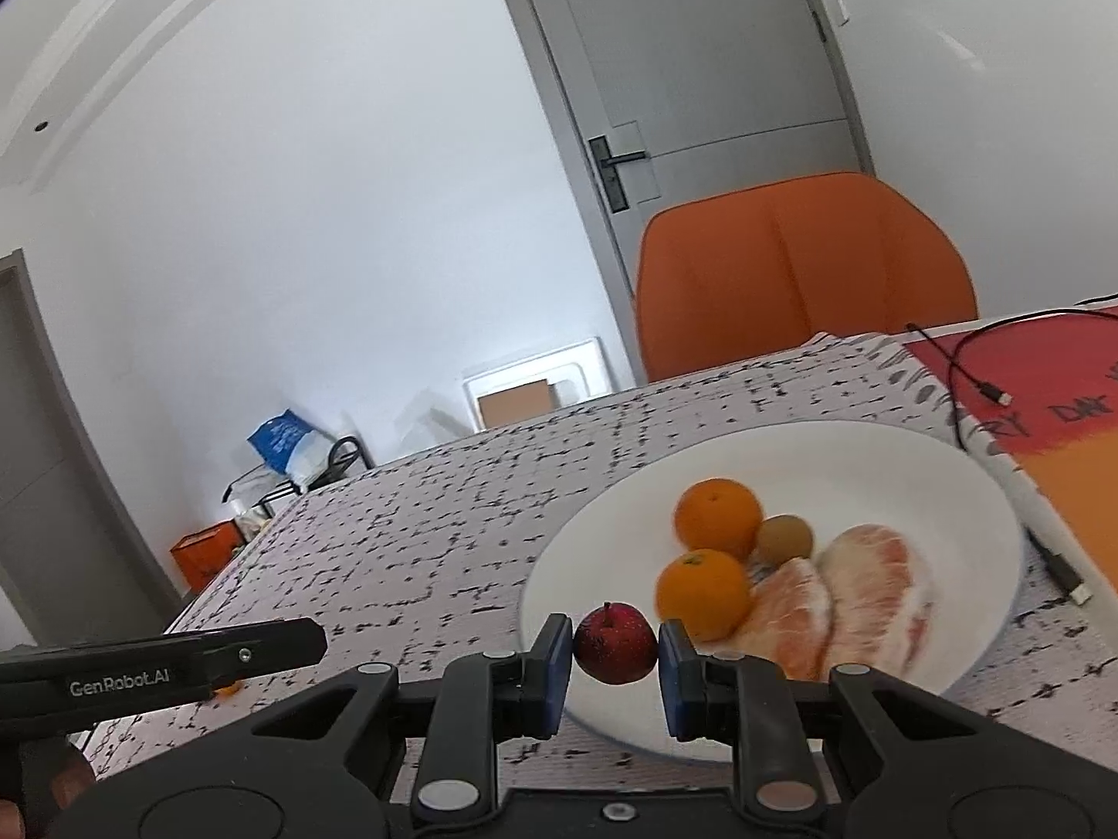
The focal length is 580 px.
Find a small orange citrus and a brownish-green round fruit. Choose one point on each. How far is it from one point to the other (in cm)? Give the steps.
Small orange citrus: at (703, 586), depth ≈ 22.0 cm
Brownish-green round fruit: at (785, 537), depth ≈ 24.3 cm
Offset across the image ≈ 4.3 cm
Depth offset = 24.3 − 22.0 = 2.3 cm
Distance = √(offset across the image² + depth offset²) = √(4.3² + 2.3²) = 4.9 cm
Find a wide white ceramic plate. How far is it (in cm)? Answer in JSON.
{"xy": [841, 474], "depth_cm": 27.3}
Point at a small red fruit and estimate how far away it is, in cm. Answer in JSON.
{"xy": [613, 642], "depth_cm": 12.5}
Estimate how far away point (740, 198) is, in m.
0.748
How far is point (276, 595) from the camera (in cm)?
40.3
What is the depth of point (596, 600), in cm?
25.6
